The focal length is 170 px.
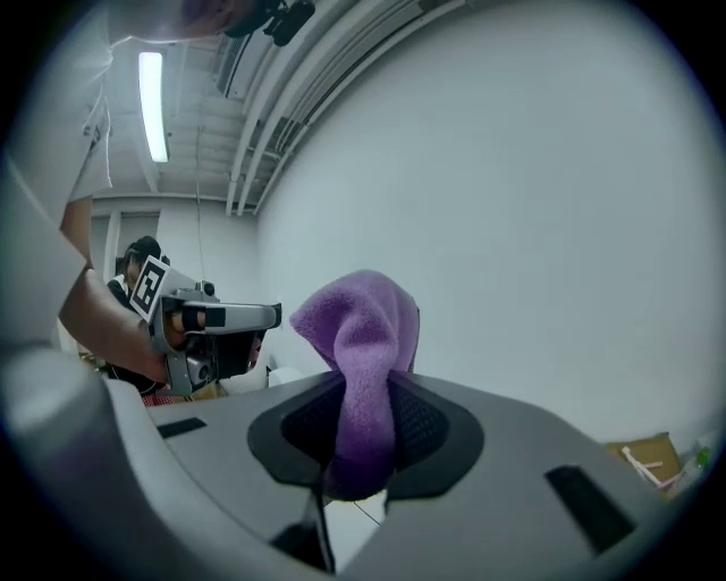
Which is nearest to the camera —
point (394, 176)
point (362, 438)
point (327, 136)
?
point (362, 438)

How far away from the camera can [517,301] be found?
0.362m

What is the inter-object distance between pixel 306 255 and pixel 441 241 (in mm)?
891

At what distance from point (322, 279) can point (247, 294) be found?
6.207 ft

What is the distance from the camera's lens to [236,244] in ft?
7.007

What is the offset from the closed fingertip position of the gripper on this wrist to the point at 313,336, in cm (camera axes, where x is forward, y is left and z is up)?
(0.1, 2.6, 2.1)

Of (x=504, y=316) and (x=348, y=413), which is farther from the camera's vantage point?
(x=504, y=316)

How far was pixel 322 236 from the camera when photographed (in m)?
0.983

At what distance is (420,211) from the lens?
1.827 feet

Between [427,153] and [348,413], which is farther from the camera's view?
[427,153]

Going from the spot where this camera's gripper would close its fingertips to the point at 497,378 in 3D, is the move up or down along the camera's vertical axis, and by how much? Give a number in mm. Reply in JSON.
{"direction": "down", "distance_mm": 211}

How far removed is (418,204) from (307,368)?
127.0cm

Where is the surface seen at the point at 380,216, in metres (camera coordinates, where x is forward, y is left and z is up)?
(0.680, -0.067, 0.301)

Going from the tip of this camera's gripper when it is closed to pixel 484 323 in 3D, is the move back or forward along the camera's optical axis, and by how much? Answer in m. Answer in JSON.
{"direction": "forward", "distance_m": 0.323}

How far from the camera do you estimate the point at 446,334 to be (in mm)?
517

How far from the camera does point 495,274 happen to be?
15.95 inches

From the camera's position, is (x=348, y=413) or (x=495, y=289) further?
(x=495, y=289)

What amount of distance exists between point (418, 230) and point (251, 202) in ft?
8.640

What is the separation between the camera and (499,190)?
1.201 ft

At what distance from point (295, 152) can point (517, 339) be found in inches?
78.56

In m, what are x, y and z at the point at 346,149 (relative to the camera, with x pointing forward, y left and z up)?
(0.803, 0.100, 0.780)

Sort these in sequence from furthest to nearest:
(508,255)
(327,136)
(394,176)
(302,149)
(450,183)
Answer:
(302,149) > (327,136) > (394,176) > (450,183) > (508,255)

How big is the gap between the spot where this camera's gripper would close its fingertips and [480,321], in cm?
48.1

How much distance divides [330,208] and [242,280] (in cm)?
204.7

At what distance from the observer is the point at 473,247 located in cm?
44.3

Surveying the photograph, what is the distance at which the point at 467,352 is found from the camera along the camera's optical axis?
465 millimetres

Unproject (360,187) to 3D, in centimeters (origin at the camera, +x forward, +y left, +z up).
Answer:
(75.0, 2.0, 48.1)
